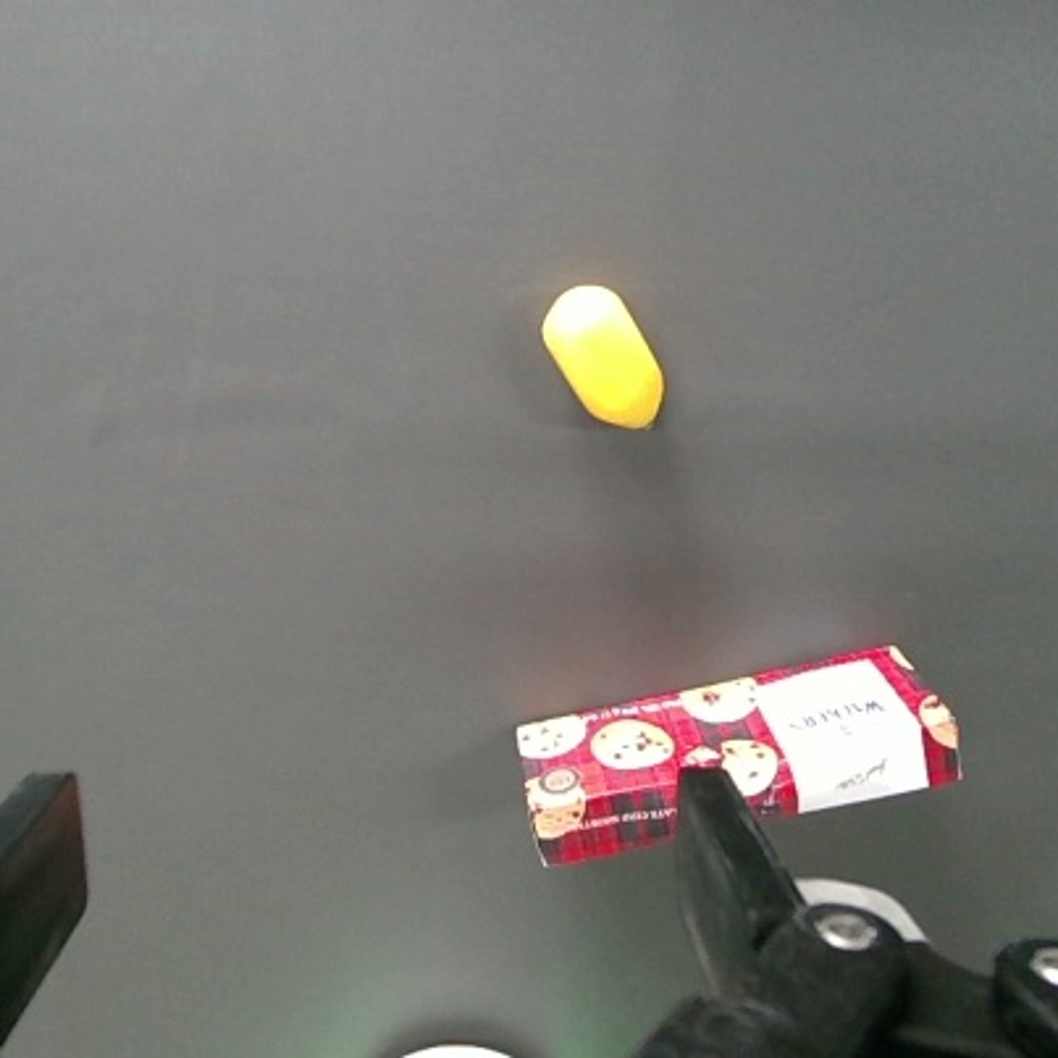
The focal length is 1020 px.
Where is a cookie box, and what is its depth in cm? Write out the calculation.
Location: (833, 733)
Edge pixels: (525, 796), (946, 708)
Apparent size = sqrt((946 - 525)^2 + (796 - 708)^2) = 430 px
Actual size ≈ 24.6 cm
Distance from the camera = focal length * actual size / apparent size = 1020 * 24.6 / 430 = 58.4 cm
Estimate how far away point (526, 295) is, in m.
0.58
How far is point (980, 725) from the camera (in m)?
0.64
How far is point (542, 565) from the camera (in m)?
0.61
